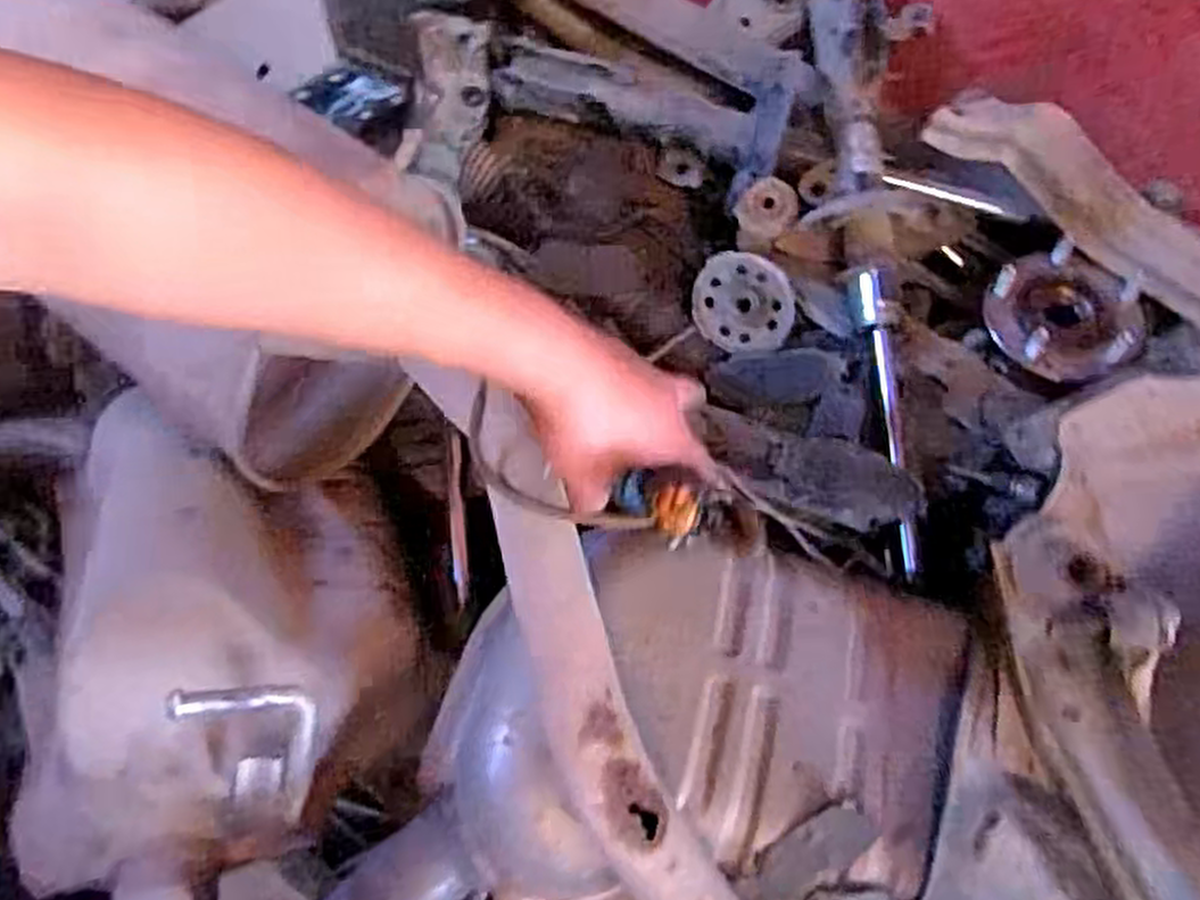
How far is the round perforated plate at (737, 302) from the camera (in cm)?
86.4
